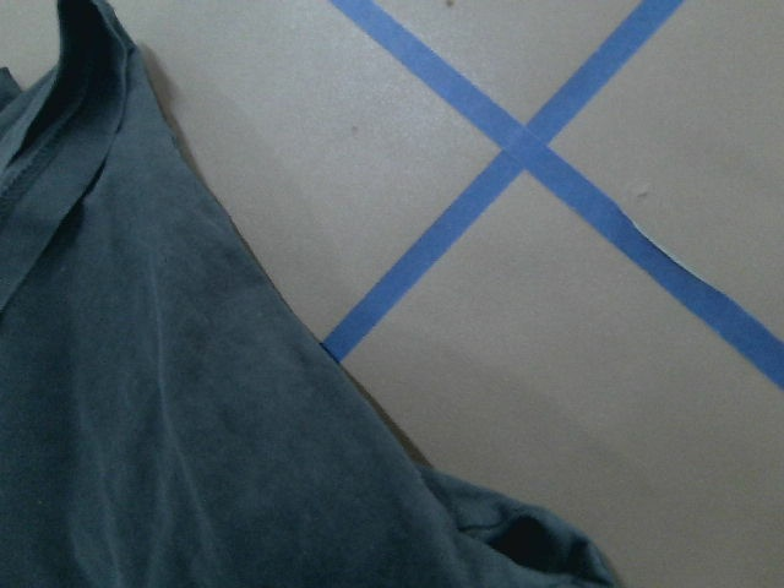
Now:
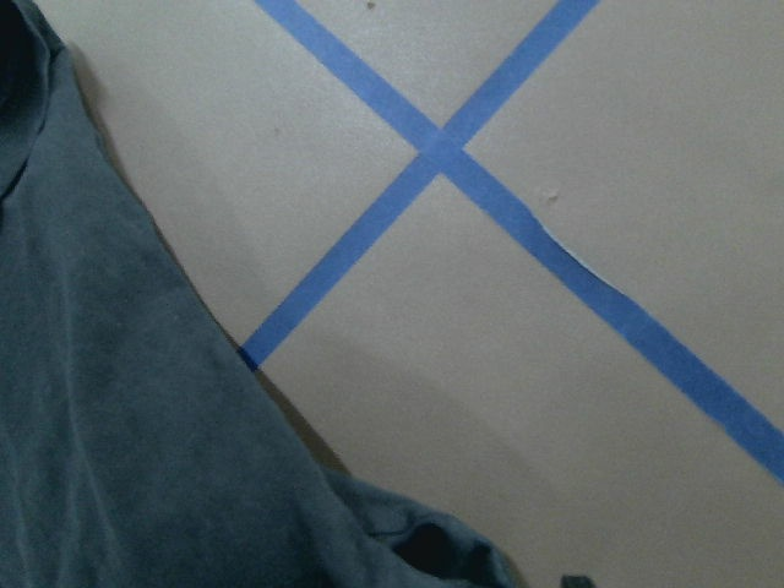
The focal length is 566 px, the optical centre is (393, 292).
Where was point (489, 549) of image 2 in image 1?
[586, 543]
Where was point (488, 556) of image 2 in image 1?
[585, 550]
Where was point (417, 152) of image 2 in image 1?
[500, 149]
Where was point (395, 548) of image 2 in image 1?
[490, 542]
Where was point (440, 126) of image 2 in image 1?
[523, 123]
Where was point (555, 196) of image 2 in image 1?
[644, 192]
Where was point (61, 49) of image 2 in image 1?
[134, 49]
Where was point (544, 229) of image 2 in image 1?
[634, 226]
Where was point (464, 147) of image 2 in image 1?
[549, 144]
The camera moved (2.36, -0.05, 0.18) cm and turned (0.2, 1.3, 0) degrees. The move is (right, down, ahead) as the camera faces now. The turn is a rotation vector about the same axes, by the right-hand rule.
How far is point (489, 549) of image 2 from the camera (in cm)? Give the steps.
Same point in image 1: (586, 543)
Lens distortion: small
With the camera's turn undone = (586, 543) rotated by (-0.2, -1.3, 0) degrees = (572, 543)
Parallax in x = 572 - 489 = 83 px
Pixels from centre = 572 - 393 = 179 px
Depth = (focal length * move right - pixels from centre * move ahead) / parallax = (566 * 2.36 - 179 * 0.18) / 83 = (1335.76 - 32.22) / 83 = 1303.54 / 83 = 15.7 cm
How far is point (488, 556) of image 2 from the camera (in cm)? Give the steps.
Same point in image 1: (585, 550)
Lens distortion: small
With the camera's turn undone = (585, 550) rotated by (-0.2, -1.3, 0) degrees = (571, 550)
Parallax in x = 571 - 488 = 83 px
Pixels from centre = 571 - 393 = 178 px
Depth = (focal length * move right - pixels from centre * move ahead) / parallax = (566 * 2.36 - 178 * 0.18) / 83 = (1335.76 - 32.04) / 83 = 1303.72 / 83 = 15.7 cm
